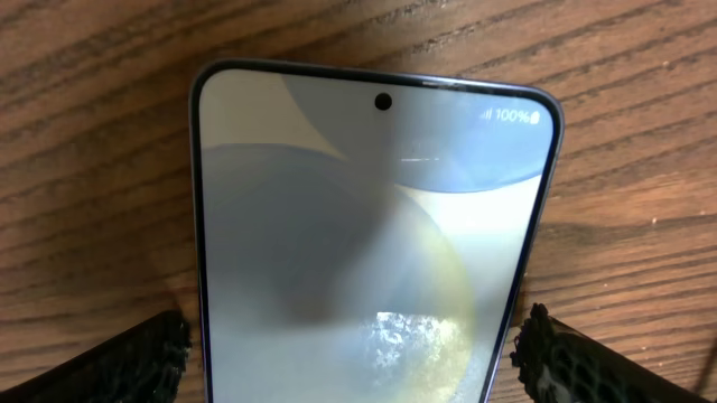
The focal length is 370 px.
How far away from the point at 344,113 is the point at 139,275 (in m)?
0.066

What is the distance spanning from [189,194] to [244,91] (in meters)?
0.027

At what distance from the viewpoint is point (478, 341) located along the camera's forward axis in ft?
0.336

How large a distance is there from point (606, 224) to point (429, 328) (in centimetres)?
5.3

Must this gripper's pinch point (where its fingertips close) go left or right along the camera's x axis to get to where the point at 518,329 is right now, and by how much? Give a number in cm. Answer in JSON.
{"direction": "right", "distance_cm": 4.6}

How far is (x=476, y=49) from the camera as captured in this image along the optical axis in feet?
0.252

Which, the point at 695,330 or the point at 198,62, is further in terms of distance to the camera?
the point at 695,330

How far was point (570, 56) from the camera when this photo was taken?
0.078 m

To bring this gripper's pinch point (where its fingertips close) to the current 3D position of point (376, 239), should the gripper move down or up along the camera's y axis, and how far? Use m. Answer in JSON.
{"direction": "up", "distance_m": 0.025}

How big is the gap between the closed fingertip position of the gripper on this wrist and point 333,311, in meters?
0.008

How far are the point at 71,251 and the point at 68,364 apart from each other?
1.39 inches

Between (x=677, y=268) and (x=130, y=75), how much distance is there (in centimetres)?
14.3

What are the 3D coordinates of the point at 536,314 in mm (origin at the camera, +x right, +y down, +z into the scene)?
(47, 30, 96)

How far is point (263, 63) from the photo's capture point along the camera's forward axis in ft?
0.248

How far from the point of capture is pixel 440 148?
8.3 cm

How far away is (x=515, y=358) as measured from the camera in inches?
4.13

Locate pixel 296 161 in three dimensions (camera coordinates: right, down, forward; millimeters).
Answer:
(-15, -9, 83)

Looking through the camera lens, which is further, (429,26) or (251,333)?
(251,333)

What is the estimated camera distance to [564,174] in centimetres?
8.7

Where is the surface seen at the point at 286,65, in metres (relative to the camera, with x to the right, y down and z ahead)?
(-0.015, -0.029, 0.076)

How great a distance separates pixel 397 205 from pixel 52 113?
78mm

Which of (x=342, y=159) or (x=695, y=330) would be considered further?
(x=695, y=330)

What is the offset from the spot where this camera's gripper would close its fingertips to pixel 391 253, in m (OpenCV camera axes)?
(0.009, -0.021, -0.003)

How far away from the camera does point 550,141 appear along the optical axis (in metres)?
0.083

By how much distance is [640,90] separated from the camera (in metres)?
0.081
